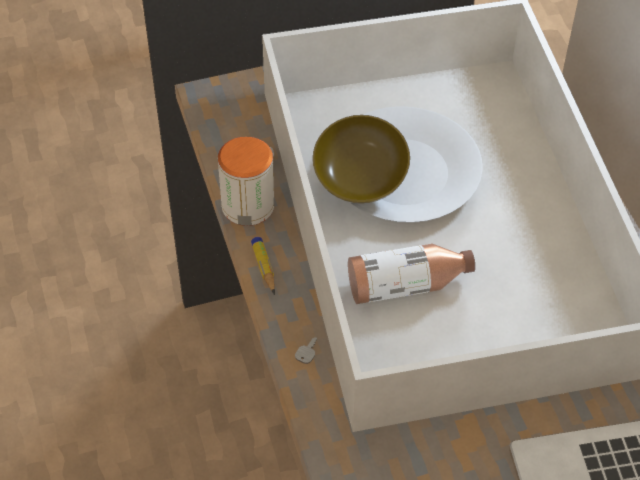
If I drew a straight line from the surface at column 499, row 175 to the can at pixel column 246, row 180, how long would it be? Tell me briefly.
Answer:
About 1.3 feet, straight-line.
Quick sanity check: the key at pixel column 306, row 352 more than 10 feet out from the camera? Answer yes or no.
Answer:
no
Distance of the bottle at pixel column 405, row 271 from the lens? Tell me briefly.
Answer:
It's 5.4 feet away.
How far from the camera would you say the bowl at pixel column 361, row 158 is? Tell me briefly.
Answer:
Around 5.9 feet.
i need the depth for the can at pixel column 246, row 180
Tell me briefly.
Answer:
About 5.6 feet from the camera.
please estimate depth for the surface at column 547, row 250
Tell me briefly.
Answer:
Close to 5.7 feet.
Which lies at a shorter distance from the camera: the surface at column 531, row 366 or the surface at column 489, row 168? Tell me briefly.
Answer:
Should be the surface at column 531, row 366.
